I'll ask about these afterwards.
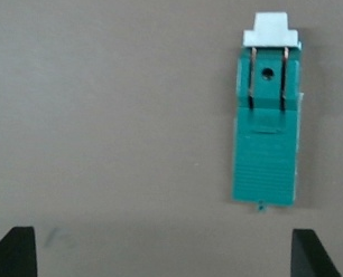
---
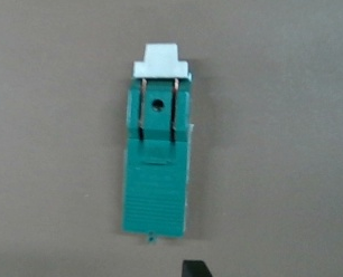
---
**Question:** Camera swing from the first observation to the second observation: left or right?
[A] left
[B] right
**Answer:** B

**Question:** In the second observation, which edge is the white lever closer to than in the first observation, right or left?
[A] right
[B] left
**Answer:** B

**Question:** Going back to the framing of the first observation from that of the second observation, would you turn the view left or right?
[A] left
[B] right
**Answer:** A

